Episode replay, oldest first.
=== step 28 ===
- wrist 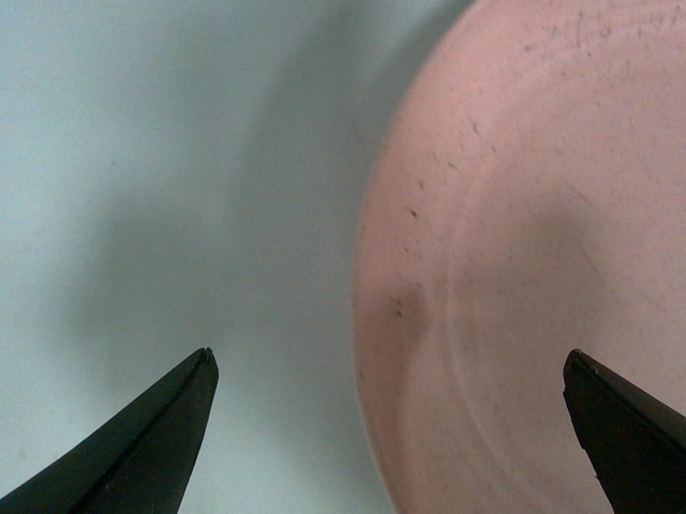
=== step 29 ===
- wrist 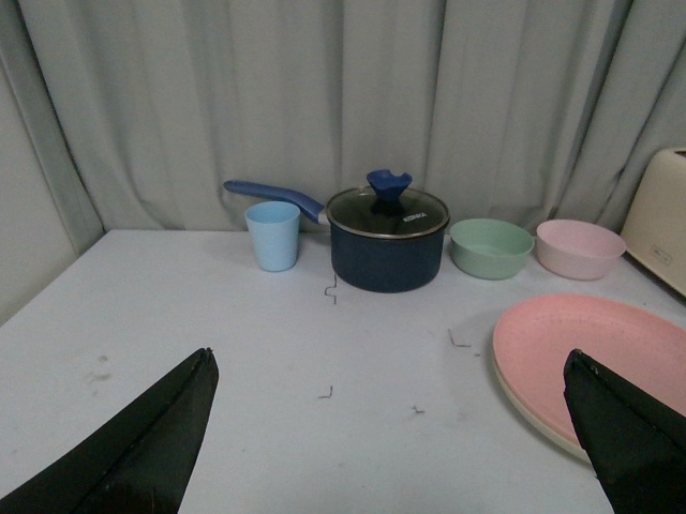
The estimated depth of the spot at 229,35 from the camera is 540 mm.
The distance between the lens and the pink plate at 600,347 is 463 mm.
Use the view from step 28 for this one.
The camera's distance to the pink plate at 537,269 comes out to 140 mm.
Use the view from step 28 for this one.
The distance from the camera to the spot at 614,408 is 83 mm.
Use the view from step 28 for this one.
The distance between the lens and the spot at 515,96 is 134 mm.
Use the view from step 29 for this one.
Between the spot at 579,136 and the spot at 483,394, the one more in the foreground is the spot at 483,394.
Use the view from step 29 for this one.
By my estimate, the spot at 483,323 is 520 mm from the camera.
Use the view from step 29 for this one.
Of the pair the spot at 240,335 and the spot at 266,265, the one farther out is the spot at 266,265.
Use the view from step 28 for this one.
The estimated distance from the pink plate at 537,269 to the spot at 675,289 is 47 mm.
